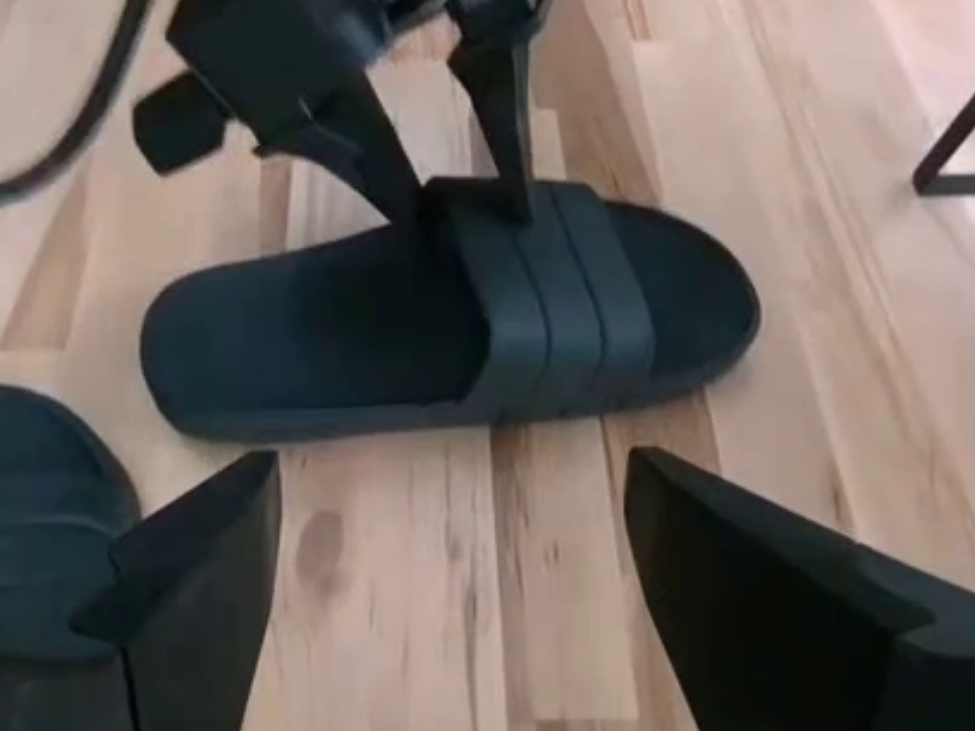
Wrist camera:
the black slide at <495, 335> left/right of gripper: Right
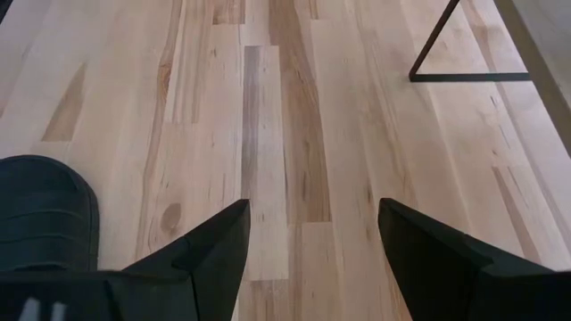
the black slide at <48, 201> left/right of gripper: Left
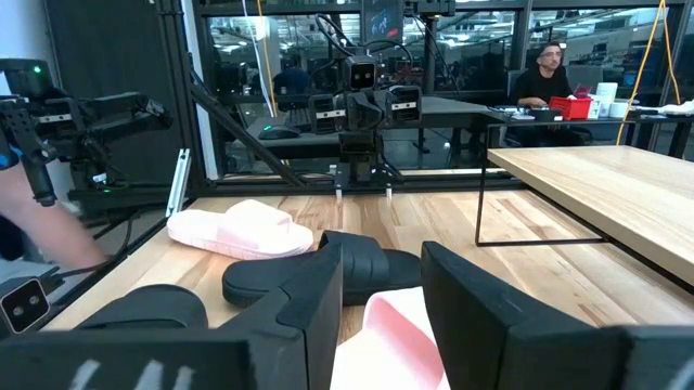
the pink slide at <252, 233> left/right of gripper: Left
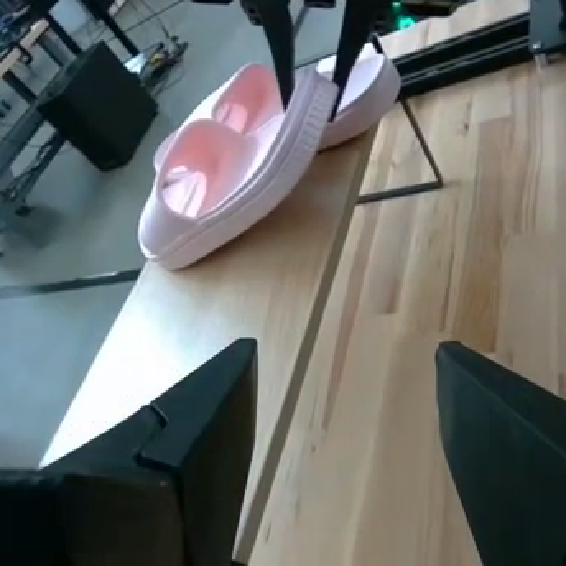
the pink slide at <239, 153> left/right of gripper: Left
